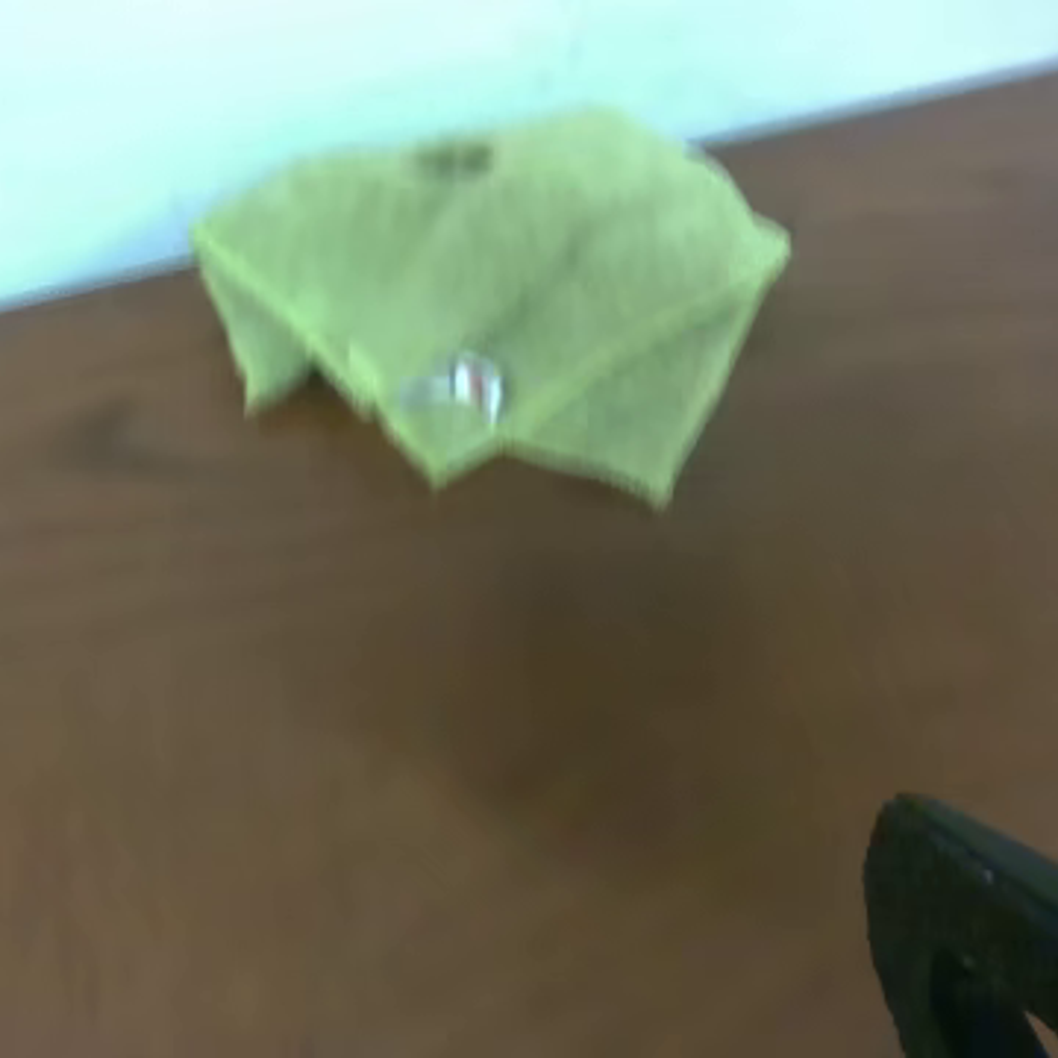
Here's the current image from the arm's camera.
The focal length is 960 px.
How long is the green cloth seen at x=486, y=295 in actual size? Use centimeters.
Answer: Roughly 19.2 cm.
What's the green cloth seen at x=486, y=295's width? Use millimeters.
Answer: Close to 120 mm.
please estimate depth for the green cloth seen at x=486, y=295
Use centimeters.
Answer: Around 30.2 cm.
